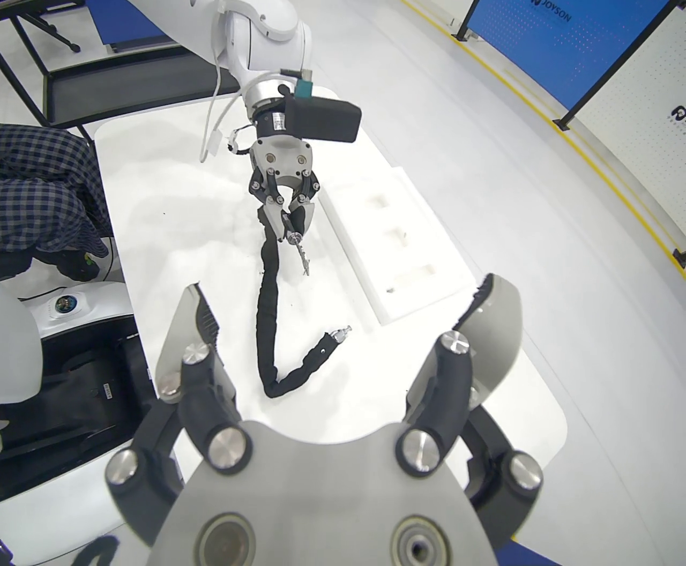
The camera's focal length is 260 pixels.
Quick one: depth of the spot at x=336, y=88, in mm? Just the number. 1672
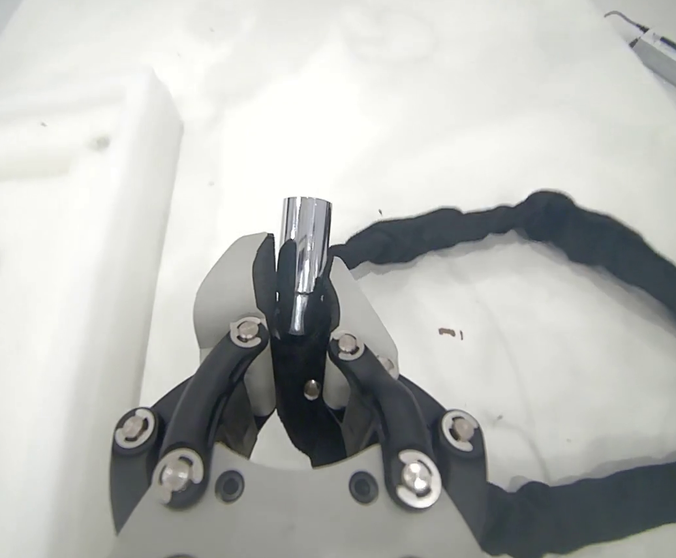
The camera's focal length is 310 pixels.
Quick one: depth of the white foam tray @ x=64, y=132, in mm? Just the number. 175
